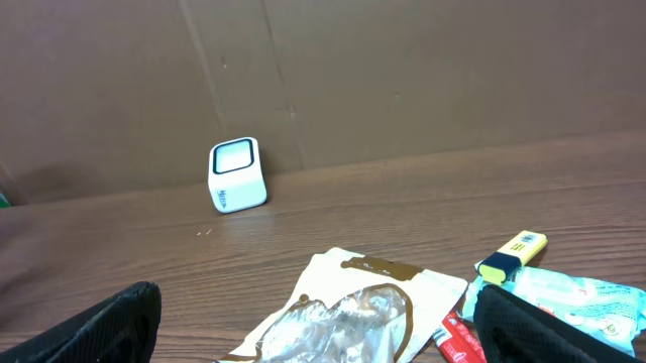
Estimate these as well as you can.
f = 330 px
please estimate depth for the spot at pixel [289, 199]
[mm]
Maybe 556 mm.
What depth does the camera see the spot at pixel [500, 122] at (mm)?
Looks like 558 mm.
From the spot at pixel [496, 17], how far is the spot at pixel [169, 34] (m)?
Somewhere around 0.541 m.
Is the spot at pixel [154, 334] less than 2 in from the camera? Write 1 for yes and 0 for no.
0
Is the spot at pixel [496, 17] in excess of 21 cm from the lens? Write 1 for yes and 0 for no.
1
